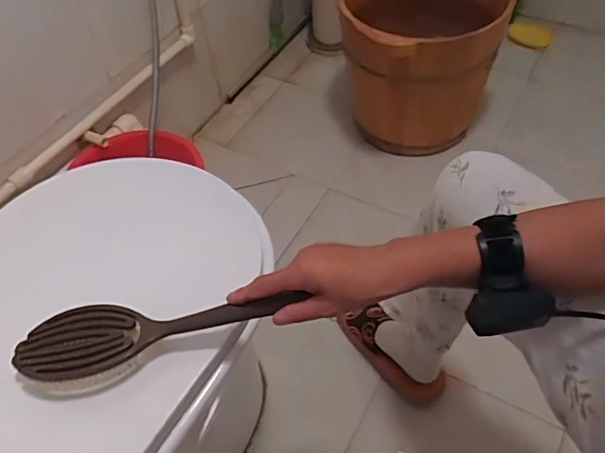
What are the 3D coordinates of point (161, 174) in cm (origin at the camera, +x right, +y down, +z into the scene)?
(-18.3, -6.7, 68.4)

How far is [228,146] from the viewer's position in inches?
52.57

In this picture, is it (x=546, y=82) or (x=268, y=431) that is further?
(x=546, y=82)

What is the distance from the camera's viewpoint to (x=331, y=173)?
1.251 metres

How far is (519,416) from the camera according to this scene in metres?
0.870

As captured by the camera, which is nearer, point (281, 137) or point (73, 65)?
point (73, 65)

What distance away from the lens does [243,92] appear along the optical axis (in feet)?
4.777

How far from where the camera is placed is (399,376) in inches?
36.02

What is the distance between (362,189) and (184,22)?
0.548 m

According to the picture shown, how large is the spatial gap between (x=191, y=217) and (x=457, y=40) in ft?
2.124

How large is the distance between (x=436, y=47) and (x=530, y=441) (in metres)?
0.719

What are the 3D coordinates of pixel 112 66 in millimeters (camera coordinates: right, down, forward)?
(-380, -320, 1057)

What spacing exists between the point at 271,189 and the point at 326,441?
57.6 cm

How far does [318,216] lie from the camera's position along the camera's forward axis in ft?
3.866

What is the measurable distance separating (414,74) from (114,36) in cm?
59.6

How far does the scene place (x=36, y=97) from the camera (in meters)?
0.974

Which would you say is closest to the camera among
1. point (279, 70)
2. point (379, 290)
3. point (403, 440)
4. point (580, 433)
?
point (379, 290)

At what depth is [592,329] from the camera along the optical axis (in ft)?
1.599

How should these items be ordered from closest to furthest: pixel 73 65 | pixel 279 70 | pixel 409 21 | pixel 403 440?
pixel 403 440 → pixel 73 65 → pixel 409 21 → pixel 279 70

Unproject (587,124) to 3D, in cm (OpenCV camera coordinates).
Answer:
(75.7, -27.2, 140.0)

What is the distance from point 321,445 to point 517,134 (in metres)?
0.961

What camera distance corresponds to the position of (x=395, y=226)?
117.2 cm

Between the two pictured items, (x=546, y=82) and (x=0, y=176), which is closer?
(x=0, y=176)
